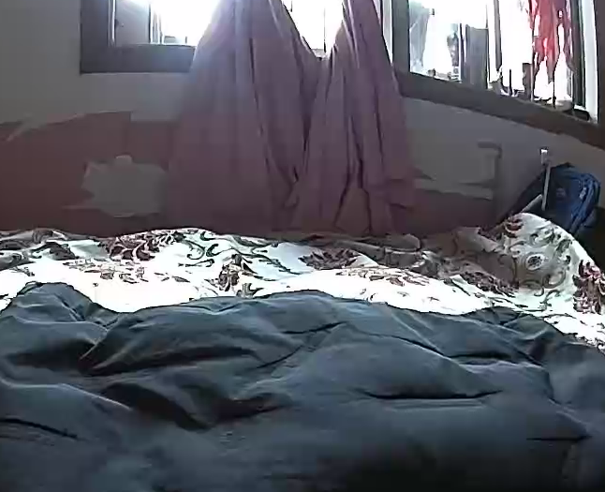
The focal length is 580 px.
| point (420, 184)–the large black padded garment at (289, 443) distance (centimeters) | 154.3 |
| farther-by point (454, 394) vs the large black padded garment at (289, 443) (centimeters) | 5.6 |
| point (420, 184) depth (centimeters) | 173.3 |
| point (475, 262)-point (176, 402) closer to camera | point (176, 402) |
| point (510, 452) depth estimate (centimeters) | 26.9 |
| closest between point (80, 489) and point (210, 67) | point (80, 489) |
